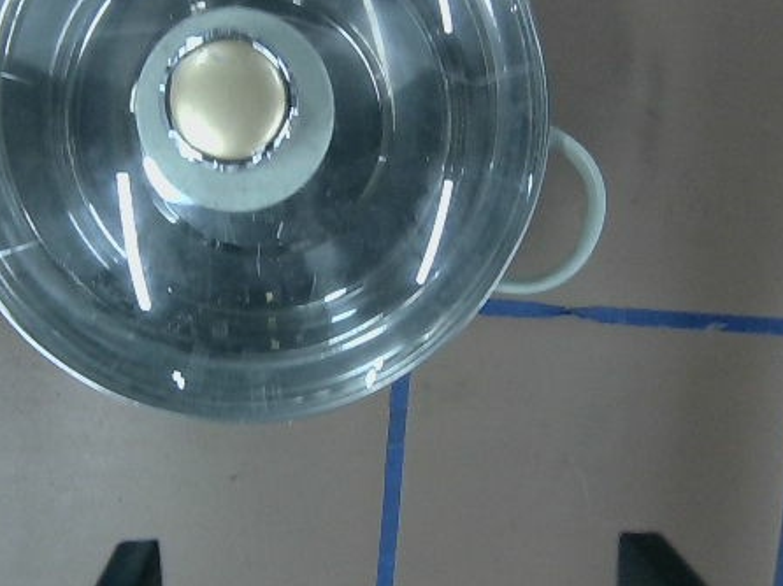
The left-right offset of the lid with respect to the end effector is 40 millimeters to the left.
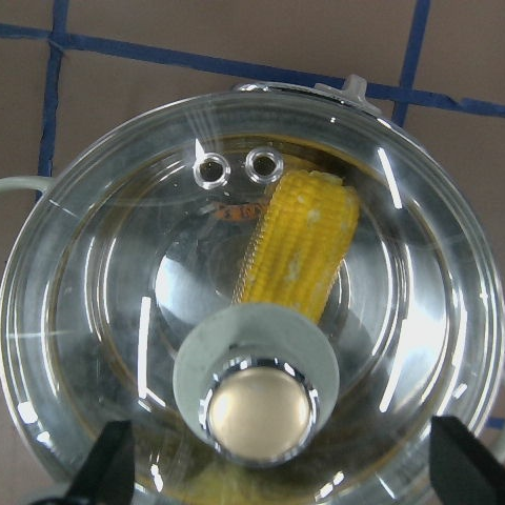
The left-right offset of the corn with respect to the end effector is 22 millimeters to the right.
